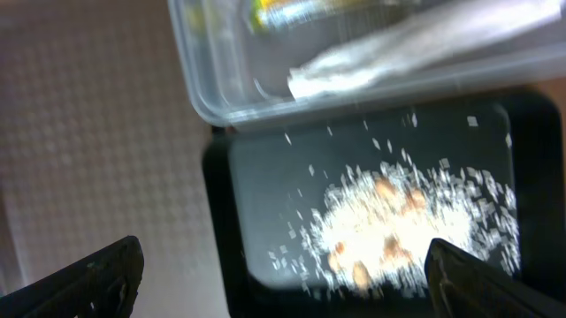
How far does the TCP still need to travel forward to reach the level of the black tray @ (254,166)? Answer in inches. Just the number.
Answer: 7.1
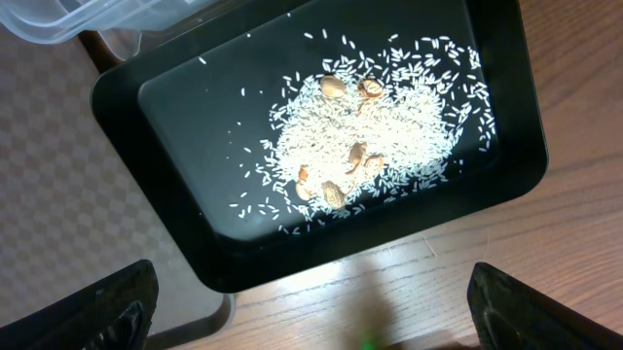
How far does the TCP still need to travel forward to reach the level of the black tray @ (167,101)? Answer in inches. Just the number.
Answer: 6.8
